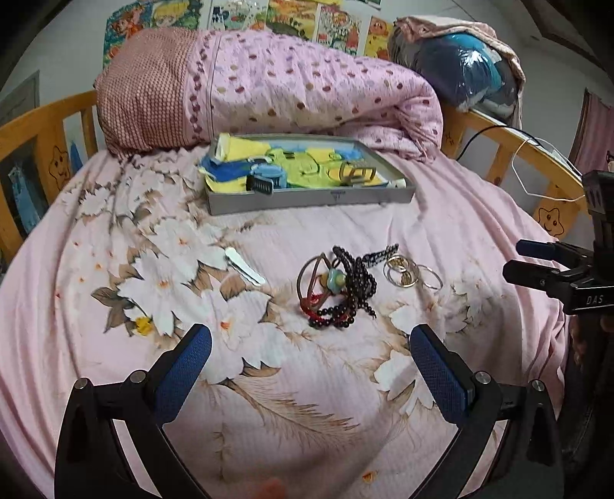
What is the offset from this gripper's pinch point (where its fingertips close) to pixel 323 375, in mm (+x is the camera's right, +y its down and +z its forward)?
(12, 54, 32)

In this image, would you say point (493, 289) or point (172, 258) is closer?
point (172, 258)

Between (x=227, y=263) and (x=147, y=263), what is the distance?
9.3 centimetres

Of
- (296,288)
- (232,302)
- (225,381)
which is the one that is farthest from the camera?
(296,288)

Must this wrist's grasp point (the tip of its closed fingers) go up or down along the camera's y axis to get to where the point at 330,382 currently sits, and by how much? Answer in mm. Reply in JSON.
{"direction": "down", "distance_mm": 58}

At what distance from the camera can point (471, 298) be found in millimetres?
239

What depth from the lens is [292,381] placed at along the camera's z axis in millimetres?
157

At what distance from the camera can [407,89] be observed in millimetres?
444

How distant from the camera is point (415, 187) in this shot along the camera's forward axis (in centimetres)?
37.6

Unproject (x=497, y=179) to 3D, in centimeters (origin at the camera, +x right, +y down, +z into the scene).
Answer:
(55.9, -23.3, 49.9)

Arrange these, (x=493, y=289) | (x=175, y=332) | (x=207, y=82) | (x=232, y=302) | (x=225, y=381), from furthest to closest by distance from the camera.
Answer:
(x=207, y=82), (x=493, y=289), (x=232, y=302), (x=175, y=332), (x=225, y=381)

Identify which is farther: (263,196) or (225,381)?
(263,196)

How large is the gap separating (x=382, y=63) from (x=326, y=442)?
765mm

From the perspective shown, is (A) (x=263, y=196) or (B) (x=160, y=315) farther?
(A) (x=263, y=196)

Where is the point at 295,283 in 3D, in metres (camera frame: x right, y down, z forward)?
(-0.012, 0.024, 0.227)

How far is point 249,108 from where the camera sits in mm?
406

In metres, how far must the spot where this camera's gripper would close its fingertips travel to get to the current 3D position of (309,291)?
0.090

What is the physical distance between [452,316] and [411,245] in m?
0.115

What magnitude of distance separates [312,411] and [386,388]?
62 mm

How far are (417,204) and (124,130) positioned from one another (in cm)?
63.3

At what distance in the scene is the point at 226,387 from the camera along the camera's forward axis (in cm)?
14.5

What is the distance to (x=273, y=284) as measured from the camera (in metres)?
0.223

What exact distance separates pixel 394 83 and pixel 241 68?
363mm

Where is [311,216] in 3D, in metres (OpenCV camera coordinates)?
(0.003, -0.057, 0.317)

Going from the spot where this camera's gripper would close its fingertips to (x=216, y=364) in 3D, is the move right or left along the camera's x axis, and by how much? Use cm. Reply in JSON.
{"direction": "left", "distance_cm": 7.0}

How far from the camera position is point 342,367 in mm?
169

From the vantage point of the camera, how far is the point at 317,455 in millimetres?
118
